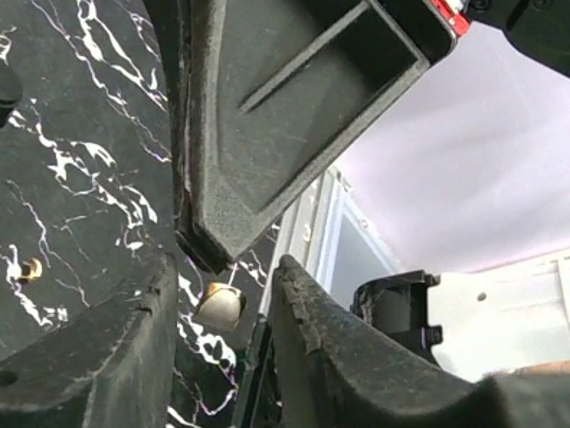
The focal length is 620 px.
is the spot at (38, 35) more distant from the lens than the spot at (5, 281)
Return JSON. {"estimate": true}
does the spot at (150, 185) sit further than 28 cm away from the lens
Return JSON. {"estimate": true}
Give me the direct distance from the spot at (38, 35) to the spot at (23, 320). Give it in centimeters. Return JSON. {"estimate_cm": 20.1}
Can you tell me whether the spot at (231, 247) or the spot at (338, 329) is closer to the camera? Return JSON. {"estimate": "spot at (338, 329)"}
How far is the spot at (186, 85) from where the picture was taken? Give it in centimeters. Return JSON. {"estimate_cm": 14.6}
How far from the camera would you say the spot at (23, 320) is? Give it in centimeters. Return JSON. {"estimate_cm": 34.1}
